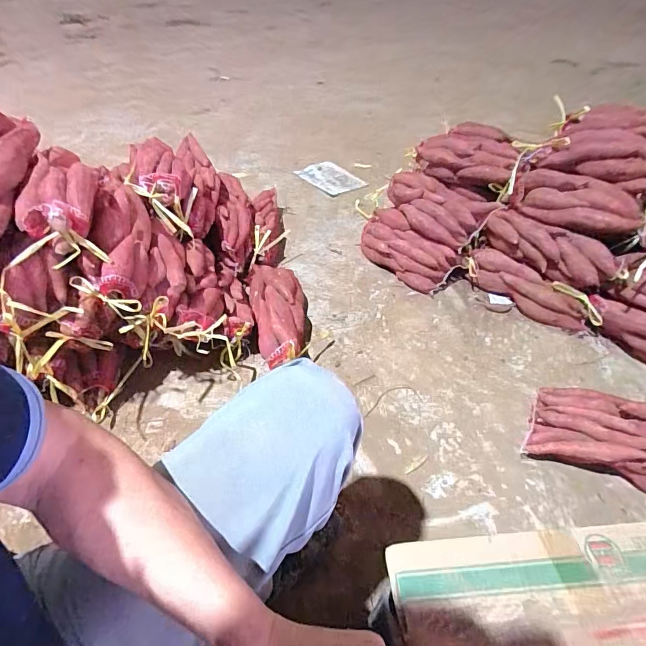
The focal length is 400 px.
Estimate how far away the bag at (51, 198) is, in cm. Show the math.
Endpoints: (55, 146), (55, 231)
Actual size ~ 16.2 cm
Size in the image = 231 - 146 = 85 px
Distance from the camera = focal length * actual size / size in the image = 400 * 16.2 / 85 = 76.2 cm
